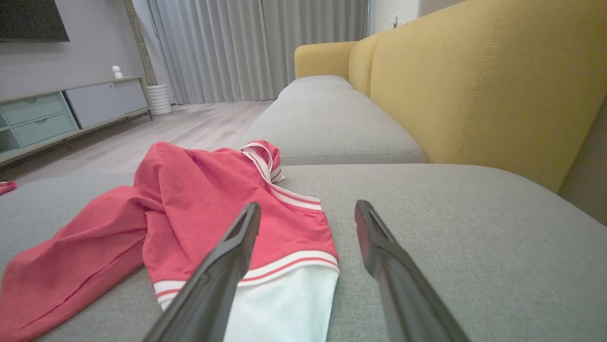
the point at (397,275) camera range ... 2.8 in
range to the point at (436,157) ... 24.0 in
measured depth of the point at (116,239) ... 8.6 in
